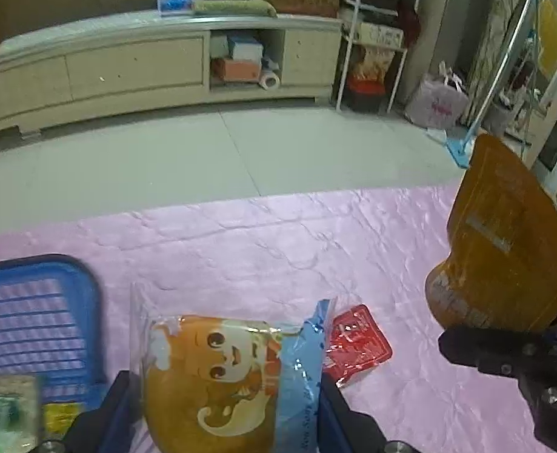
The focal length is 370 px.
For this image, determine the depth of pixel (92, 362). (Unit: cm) 15.8 centimetres.
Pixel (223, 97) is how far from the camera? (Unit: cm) 150.8 centimetres.
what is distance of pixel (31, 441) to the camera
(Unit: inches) 7.5 inches.
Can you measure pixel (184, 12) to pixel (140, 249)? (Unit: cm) 125.1 centimetres.
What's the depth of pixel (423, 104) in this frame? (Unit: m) 1.644 metres.
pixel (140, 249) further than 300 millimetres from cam Yes.
